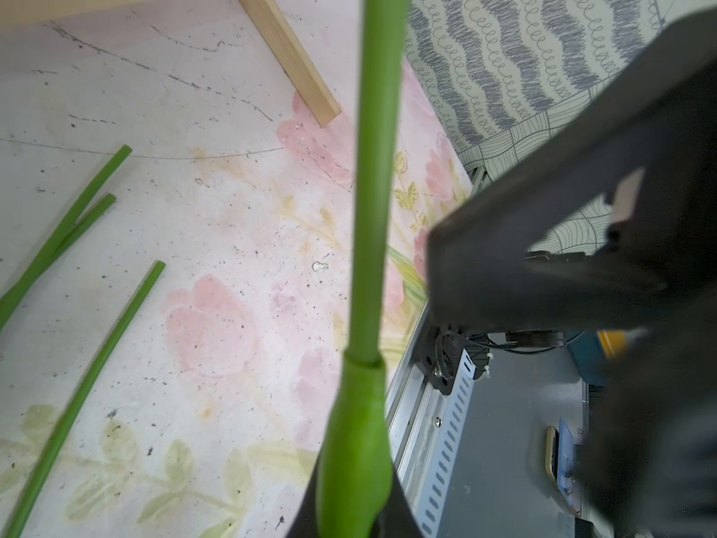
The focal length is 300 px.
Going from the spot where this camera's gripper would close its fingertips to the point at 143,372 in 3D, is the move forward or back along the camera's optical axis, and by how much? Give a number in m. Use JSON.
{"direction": "forward", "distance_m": 0.078}

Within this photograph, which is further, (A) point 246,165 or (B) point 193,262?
(A) point 246,165

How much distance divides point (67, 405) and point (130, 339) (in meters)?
0.038

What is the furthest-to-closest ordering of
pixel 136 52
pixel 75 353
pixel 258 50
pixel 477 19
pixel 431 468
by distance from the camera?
pixel 477 19 → pixel 431 468 → pixel 258 50 → pixel 136 52 → pixel 75 353

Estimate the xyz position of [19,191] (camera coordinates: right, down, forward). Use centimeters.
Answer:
(-17.5, -3.7, 15.0)

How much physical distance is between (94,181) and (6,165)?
3.5 cm

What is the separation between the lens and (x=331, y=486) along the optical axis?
0.058 metres

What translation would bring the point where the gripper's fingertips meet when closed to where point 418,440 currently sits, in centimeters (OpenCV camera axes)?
(6.4, 11.8, 22.2)

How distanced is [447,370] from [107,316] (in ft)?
1.041

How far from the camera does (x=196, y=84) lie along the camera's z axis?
224mm

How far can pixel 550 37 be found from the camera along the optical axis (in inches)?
16.88

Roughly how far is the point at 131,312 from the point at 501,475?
467mm

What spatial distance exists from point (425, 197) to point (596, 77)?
0.973ft

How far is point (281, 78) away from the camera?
0.926ft

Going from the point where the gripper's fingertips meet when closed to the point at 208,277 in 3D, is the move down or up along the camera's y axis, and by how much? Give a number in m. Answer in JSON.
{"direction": "up", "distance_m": 0.043}

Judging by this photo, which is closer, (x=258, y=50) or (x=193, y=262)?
(x=193, y=262)

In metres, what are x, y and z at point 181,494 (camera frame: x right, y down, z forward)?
(-0.104, 0.123, 0.177)

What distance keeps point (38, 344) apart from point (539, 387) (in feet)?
2.165

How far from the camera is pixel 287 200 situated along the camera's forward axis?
0.863 feet

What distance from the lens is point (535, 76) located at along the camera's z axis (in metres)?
0.464

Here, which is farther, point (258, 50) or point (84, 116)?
point (258, 50)

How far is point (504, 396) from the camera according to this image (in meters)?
0.461

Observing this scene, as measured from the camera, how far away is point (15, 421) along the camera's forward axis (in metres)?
0.138

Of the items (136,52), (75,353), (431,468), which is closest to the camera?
(75,353)

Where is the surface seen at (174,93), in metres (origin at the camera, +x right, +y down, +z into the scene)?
(-0.133, -0.118, 0.212)

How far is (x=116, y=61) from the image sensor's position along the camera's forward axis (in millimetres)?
190

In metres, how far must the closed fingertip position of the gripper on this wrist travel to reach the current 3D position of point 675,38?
0.116
